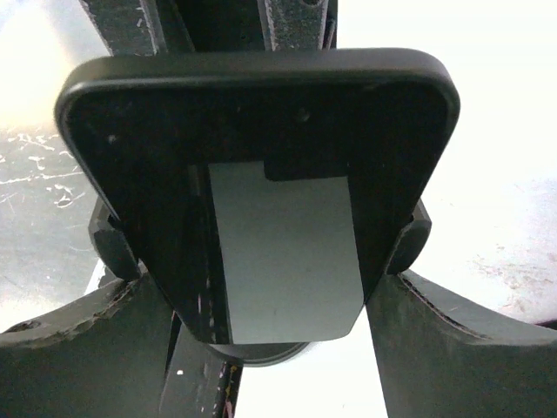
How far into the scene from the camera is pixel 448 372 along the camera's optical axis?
0.239 ft

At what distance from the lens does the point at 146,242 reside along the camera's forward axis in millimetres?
99

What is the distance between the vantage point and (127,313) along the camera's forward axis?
9.1cm

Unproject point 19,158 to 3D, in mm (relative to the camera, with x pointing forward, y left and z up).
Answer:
(392, 276, 53)

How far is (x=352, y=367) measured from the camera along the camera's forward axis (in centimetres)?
26.2

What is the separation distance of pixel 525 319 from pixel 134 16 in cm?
30.4

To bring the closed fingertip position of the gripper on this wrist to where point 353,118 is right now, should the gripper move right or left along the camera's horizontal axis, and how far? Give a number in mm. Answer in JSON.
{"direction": "right", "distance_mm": 17}

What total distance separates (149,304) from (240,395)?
0.18 m

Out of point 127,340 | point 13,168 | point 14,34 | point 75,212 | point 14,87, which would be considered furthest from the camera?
point 14,34

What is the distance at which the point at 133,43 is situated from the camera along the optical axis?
99 millimetres

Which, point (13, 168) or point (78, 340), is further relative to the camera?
point (13, 168)

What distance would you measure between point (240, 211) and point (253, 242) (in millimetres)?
13

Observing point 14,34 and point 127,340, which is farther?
point 14,34

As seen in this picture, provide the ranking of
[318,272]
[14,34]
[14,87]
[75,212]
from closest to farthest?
[318,272], [75,212], [14,87], [14,34]

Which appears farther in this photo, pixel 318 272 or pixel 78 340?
pixel 318 272

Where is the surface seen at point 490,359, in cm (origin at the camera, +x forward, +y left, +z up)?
(5.9, -3.3, -2.4)

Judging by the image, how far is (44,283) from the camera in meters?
0.31

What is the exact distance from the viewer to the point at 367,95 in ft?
0.22

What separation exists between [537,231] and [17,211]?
1.522ft

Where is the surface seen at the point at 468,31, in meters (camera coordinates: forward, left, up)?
(0.443, -0.225, 0.210)

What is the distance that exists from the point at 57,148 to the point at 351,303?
385mm

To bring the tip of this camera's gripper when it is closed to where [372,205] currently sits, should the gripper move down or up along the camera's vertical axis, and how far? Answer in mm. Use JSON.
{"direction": "up", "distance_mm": 19}

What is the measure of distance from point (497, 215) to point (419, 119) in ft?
0.95

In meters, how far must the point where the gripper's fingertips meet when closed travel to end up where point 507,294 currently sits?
0.22

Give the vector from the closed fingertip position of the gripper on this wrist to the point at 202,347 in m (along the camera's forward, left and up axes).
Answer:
(0.126, 0.054, -0.084)

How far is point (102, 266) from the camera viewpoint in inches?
12.43

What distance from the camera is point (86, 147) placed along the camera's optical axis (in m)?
0.07
